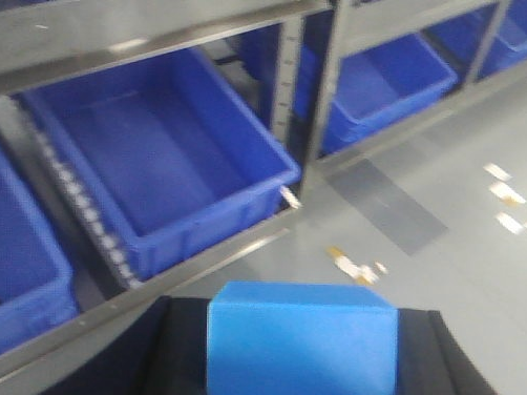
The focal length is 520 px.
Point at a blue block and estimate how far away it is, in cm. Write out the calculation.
Pixel: (301, 356)
Edges: (207, 386), (392, 390)
Apparent size = sqrt((392 - 207)**2 + (390 - 386)**2) = 185 px
Actual size ~ 3.5 cm
Depth = focal length * actual size / apparent size = 520 * 3.5 / 185 = 9.8 cm
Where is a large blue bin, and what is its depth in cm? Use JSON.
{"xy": [177, 163], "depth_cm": 114.5}
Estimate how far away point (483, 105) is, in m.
1.836
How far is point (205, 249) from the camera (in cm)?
107.8
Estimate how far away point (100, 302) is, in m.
1.010
